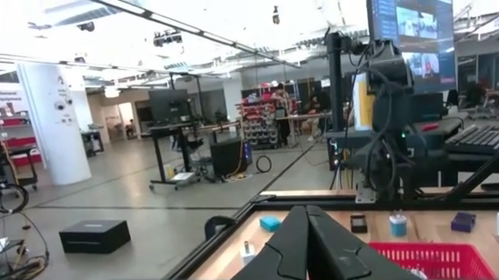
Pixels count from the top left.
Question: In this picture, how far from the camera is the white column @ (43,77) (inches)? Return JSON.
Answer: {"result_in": 174.2}

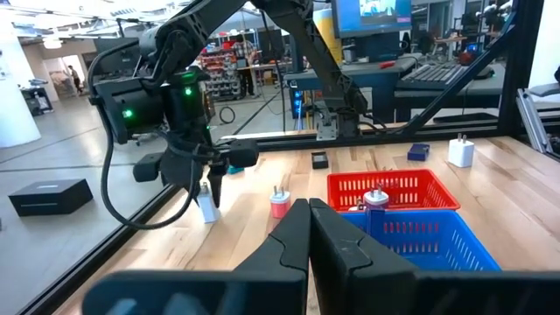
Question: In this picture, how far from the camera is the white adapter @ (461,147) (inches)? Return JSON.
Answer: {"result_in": 20.7}

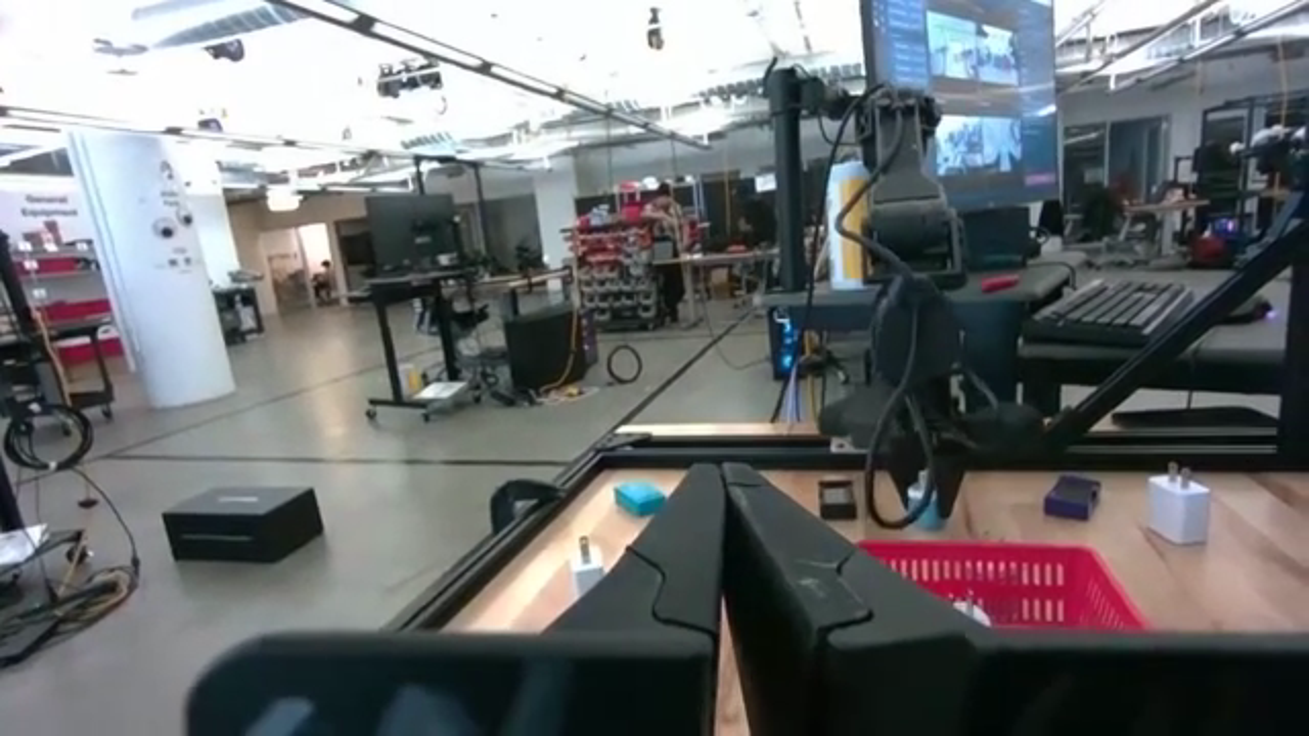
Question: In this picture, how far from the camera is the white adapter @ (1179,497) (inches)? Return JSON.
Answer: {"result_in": 20.6}

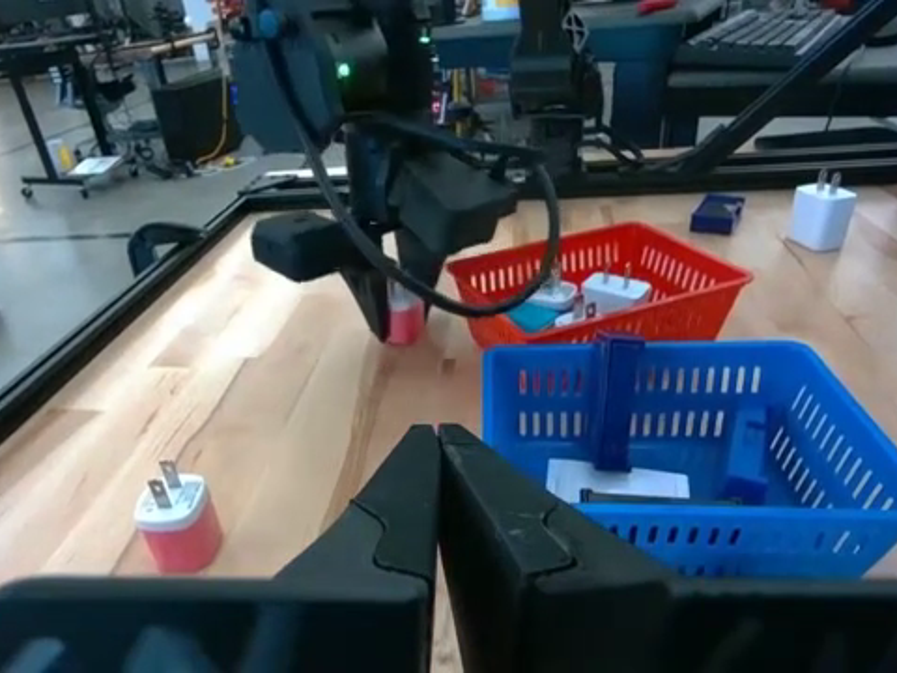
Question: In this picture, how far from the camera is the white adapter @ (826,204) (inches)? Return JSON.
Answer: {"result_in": 18.6}

